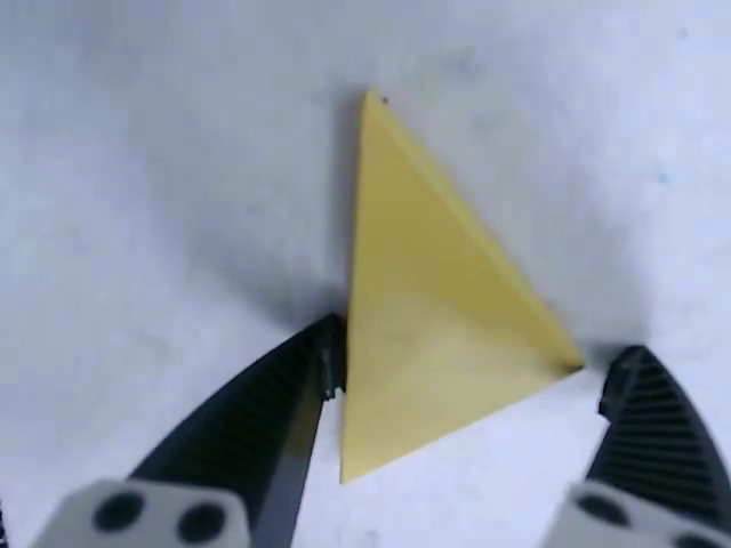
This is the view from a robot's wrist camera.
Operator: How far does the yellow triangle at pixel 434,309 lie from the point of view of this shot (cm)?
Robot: approx. 12.2 cm
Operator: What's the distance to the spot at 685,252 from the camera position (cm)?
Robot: approx. 11.0 cm
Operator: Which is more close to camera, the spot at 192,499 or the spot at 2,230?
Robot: the spot at 192,499
